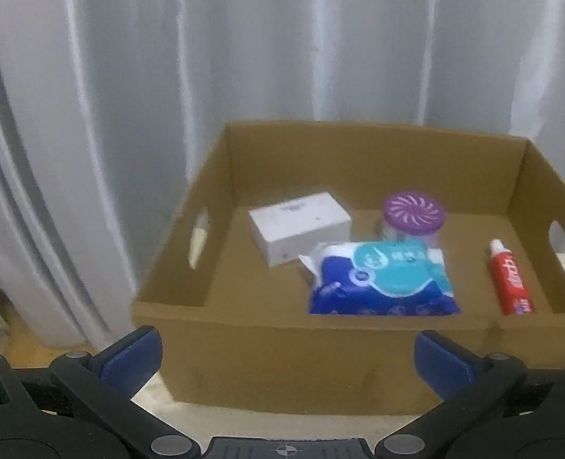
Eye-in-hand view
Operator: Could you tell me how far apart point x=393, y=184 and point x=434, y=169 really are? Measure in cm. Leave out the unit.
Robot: 5.6
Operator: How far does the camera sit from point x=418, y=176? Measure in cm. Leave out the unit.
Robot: 46.4
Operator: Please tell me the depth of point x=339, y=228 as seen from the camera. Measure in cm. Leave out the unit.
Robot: 41.9
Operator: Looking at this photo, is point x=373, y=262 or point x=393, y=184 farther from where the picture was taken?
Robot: point x=393, y=184
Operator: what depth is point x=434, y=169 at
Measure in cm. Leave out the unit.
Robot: 45.4
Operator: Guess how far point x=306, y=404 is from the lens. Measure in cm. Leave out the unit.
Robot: 28.9
